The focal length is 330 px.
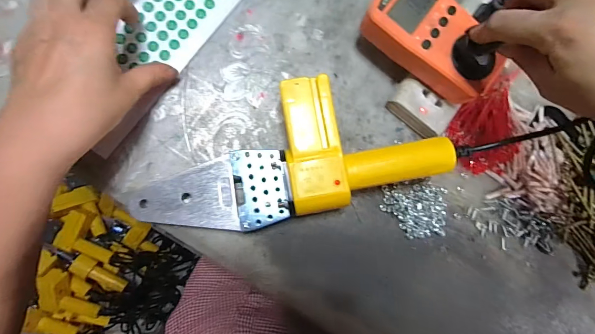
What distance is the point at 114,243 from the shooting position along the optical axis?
0.937 meters

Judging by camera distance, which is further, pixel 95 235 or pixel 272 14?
pixel 95 235

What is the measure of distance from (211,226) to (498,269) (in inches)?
12.12

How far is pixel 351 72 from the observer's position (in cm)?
33.6

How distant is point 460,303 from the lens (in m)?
0.346

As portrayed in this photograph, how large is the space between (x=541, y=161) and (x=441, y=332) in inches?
8.48

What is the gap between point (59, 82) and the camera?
20.4 centimetres

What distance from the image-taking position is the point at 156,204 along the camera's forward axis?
284 mm

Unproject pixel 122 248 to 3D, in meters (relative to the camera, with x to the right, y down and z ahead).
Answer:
(-0.511, 0.237, 0.953)

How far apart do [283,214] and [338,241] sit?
7.2 centimetres

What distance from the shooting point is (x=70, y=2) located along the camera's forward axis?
0.229 metres

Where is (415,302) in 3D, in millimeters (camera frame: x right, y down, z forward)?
(122, 140, 336)

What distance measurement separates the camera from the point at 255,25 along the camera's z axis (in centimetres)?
31.9

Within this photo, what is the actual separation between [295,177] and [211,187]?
3.02 inches

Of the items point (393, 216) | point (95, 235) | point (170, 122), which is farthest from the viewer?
point (95, 235)

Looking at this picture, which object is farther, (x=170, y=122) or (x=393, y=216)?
(x=393, y=216)

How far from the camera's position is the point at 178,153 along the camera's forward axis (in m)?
0.303

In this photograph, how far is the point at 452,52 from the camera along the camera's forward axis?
28.5 centimetres

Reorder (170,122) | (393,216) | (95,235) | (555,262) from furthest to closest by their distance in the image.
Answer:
(95,235) > (555,262) > (393,216) > (170,122)

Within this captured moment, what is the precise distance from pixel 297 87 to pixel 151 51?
143 millimetres

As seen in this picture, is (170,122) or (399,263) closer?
(170,122)

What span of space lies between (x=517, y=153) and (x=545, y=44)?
192 millimetres

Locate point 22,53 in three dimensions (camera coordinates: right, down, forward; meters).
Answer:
(-0.179, -0.074, 0.212)
